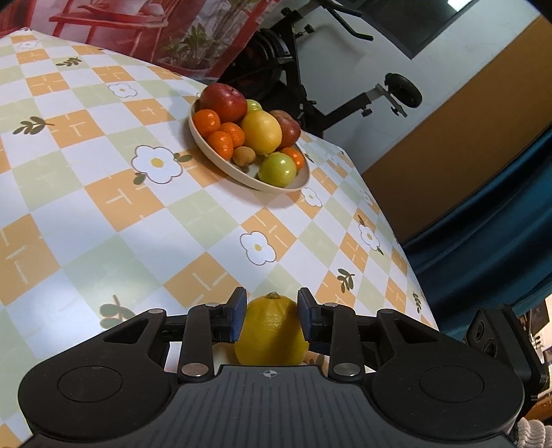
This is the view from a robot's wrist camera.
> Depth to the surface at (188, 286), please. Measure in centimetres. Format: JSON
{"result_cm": 19.2}
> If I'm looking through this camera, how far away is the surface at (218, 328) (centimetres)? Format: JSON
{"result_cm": 10.3}
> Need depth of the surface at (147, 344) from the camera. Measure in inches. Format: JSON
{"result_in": 2.7}
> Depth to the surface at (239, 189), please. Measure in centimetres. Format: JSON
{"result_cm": 29.8}
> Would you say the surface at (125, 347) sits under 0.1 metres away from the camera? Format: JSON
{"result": true}
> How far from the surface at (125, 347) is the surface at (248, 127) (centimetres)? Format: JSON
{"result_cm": 30.4}
